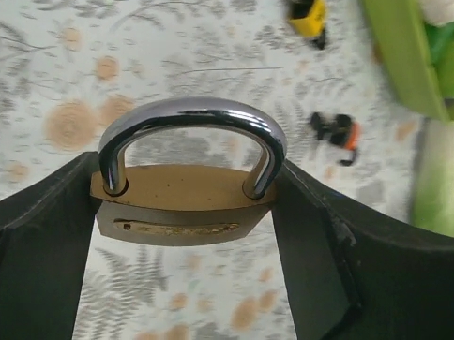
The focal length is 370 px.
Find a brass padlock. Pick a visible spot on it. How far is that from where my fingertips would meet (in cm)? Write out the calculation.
Where the fingertips would meet: at (185, 163), depth ≈ 14.9 cm
Brass padlock: at (155, 204), depth ≈ 13.1 cm
Forward = object depth − fingertip depth = 13.1 − 14.9 = -1.8 cm
Right of the fingertips ≈ -1.1 cm
Down from the fingertips ≈ 1.3 cm
Straight-line distance = √(forward² + right² + down²) = √((-1.8)² + (-1.1)² + 1.3²) = 2.5 cm
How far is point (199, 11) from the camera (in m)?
0.35
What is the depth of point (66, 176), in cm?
11.5
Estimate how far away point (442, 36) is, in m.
0.50
